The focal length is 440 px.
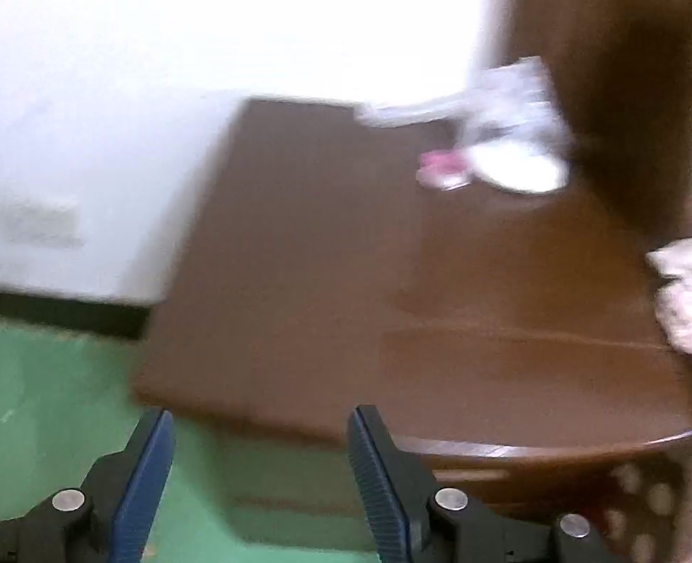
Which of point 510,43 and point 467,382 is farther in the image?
point 510,43

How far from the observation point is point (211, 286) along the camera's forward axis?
25.7cm

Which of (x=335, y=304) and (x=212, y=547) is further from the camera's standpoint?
(x=212, y=547)

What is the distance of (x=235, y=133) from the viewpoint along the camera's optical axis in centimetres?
40.4

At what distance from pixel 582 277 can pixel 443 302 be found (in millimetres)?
143

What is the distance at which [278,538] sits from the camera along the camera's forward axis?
0.530m

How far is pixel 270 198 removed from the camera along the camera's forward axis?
330 millimetres

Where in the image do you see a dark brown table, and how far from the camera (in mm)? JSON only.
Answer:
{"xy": [368, 311], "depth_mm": 262}

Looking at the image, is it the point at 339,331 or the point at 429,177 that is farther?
the point at 429,177

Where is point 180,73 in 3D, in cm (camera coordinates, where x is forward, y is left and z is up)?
(44.7, 18.6, 25.1)

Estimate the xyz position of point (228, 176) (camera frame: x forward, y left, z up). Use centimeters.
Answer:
(34.7, 9.5, 8.8)

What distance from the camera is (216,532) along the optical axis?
581mm

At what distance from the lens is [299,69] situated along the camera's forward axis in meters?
0.457

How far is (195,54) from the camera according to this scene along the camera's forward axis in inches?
17.03

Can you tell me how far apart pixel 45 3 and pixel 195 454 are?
724 millimetres

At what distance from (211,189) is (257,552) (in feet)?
1.807

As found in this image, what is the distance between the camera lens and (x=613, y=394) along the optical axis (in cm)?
24.6

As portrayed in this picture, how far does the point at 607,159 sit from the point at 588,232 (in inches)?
7.58
